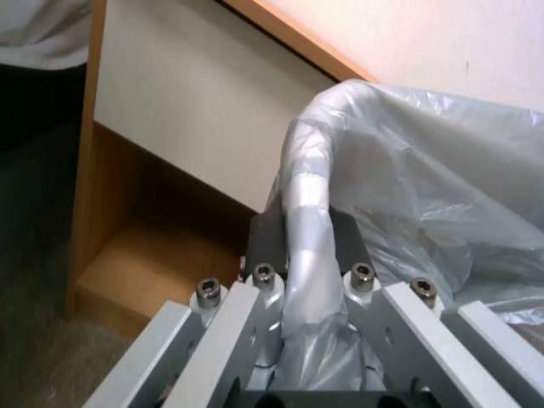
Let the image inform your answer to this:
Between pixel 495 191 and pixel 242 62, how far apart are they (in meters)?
0.23

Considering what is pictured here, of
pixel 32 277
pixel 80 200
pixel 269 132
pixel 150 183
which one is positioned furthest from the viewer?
pixel 150 183

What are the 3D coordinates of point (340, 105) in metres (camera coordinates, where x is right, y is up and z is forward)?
(0.029, 0.031, 0.119)

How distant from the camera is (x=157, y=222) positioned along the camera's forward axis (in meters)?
0.56

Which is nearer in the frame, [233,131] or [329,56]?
[329,56]

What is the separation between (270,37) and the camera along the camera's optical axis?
269 millimetres

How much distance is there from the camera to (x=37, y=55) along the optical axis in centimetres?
29.3

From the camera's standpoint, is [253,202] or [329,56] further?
[253,202]

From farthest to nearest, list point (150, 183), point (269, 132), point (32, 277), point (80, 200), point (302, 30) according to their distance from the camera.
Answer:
point (150, 183) > point (32, 277) > point (80, 200) > point (269, 132) > point (302, 30)

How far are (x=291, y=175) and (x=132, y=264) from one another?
1.473ft

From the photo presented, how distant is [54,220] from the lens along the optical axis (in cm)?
52.9

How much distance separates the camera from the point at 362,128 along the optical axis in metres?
0.12

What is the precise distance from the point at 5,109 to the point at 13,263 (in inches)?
9.74

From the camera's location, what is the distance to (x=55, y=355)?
0.40m

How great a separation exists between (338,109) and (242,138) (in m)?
0.20

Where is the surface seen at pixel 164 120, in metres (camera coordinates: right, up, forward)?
(-0.122, 0.070, 0.310)

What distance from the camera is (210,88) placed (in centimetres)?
29.4

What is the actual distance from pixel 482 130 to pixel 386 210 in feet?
0.16

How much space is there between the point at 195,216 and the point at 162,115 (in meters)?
0.34

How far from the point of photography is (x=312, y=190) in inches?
4.35

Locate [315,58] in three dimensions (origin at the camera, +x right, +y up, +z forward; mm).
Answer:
(40, 103, 262)

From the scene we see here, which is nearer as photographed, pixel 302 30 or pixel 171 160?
pixel 302 30

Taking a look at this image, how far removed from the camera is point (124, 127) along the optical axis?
1.041ft
